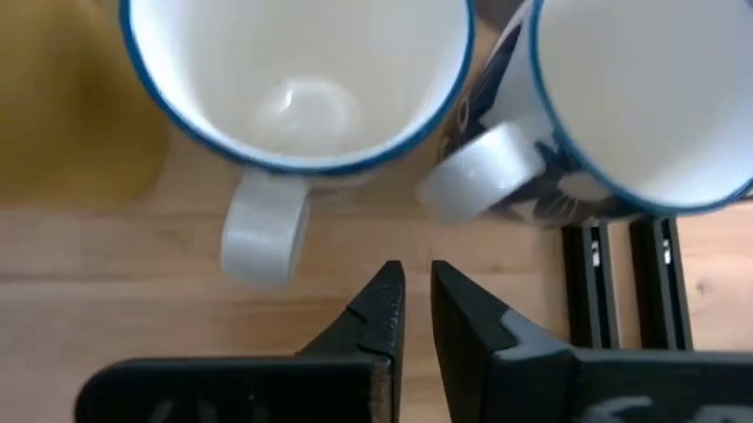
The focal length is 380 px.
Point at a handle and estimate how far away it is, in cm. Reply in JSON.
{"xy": [479, 175], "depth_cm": 10.2}
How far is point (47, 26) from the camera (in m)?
0.087
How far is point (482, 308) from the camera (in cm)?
7.5
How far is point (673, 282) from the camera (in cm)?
25.0
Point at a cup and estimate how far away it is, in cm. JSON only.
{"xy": [555, 122], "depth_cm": 9.6}
